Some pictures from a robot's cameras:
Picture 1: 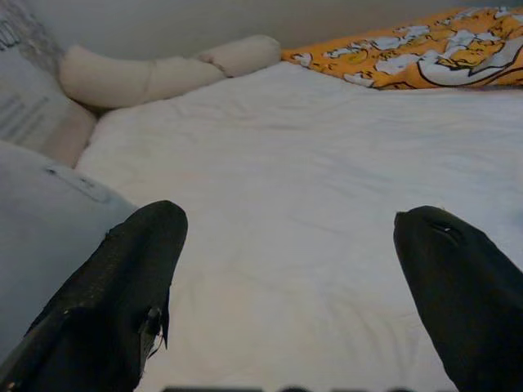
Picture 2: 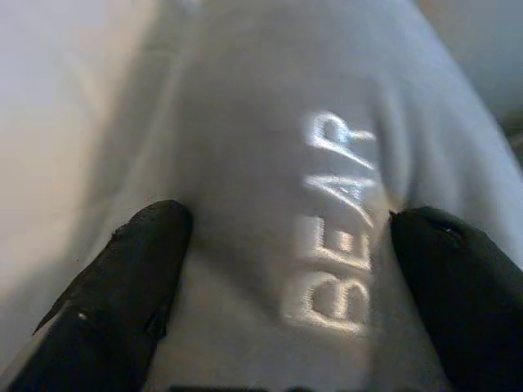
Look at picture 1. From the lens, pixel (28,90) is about 779 millimetres away.
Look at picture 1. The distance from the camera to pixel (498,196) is 416 millimetres.
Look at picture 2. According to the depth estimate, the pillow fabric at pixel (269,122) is 103 millimetres from the camera.
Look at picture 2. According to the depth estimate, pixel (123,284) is 63 millimetres from the camera.
